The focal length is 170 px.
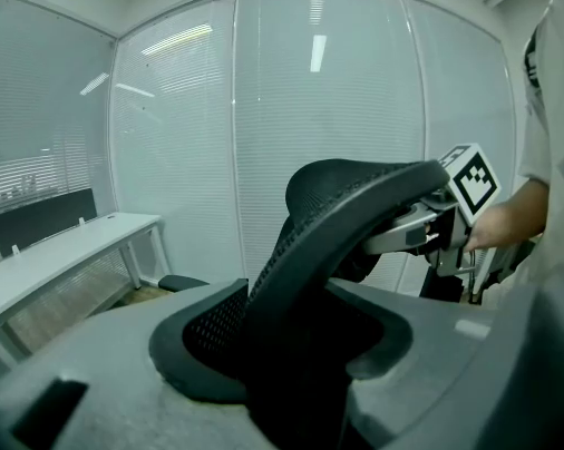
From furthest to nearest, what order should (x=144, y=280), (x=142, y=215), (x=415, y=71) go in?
(x=144, y=280)
(x=142, y=215)
(x=415, y=71)

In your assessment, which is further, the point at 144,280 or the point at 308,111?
the point at 144,280

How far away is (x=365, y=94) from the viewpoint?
734 millimetres

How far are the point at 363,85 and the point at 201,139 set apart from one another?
41.74 inches

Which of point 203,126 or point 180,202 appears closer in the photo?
point 203,126

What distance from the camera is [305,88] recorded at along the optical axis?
76.1 cm

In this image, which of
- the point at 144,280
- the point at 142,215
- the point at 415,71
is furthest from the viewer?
the point at 144,280

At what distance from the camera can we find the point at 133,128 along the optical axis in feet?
2.956

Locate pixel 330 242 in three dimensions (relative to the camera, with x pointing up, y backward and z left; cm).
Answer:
(-0.8, -7.2, -2.1)

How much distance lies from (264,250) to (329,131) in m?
0.862

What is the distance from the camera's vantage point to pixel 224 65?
2.387 feet

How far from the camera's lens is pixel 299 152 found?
906 millimetres

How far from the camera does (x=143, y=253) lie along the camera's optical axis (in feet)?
4.320

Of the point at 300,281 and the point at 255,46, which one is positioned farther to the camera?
the point at 255,46

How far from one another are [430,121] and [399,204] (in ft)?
4.166

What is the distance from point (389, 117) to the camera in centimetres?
76.8

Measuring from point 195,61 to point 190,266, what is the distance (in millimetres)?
1532

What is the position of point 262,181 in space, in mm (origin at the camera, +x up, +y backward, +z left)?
(266, -988, 119)

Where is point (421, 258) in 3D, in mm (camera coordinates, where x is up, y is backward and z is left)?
(-294, -1075, -1051)

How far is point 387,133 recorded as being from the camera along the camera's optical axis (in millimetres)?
807

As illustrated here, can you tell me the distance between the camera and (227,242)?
1.165m

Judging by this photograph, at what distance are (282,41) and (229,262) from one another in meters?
1.537

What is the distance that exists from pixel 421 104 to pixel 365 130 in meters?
0.459
